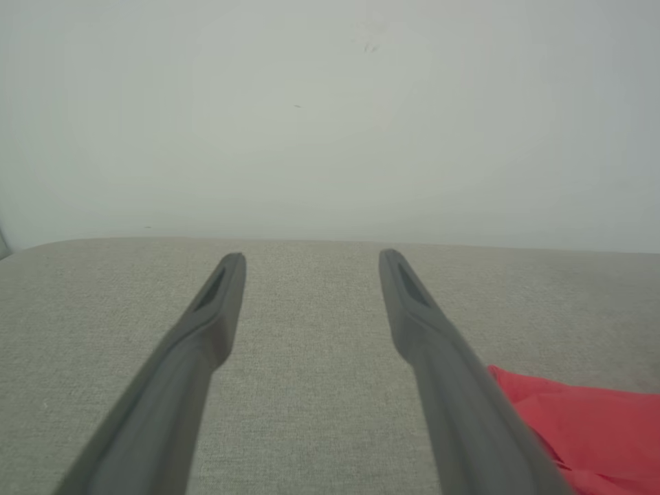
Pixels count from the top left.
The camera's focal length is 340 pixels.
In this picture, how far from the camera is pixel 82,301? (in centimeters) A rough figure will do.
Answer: 33 cm
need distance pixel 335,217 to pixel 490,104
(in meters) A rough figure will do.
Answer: 0.33 m
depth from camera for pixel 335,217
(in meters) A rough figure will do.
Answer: 0.64 m
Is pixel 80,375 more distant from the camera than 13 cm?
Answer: yes
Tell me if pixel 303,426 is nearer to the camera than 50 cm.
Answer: yes
